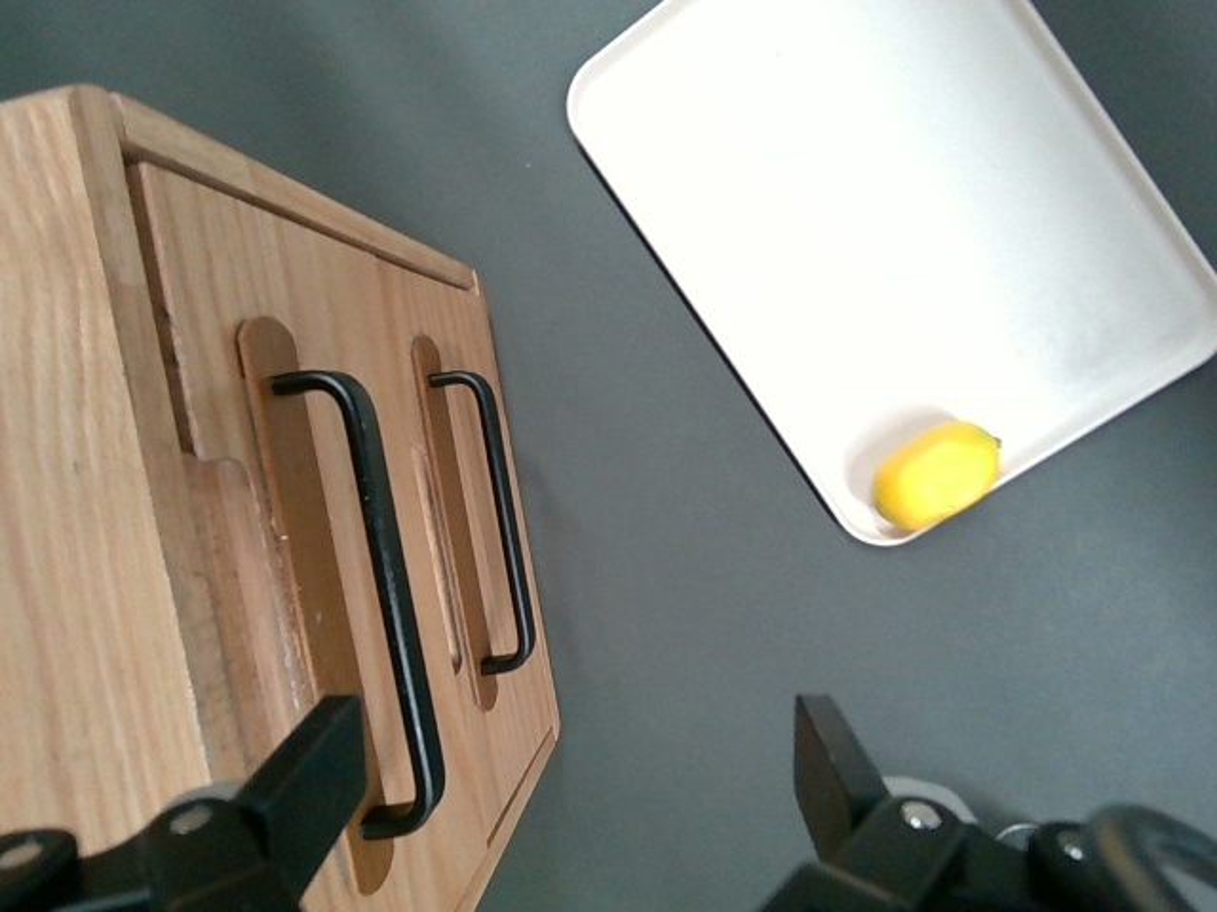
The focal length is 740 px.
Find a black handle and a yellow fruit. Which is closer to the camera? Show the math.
Black handle: pixel (386, 821), depth: about 25.8 cm
Yellow fruit: pixel (944, 470), depth: about 43.8 cm
Depths: 25.8 < 43.8
Closer: black handle
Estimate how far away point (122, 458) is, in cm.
19.7
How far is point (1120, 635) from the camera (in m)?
0.476
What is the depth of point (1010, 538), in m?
0.481
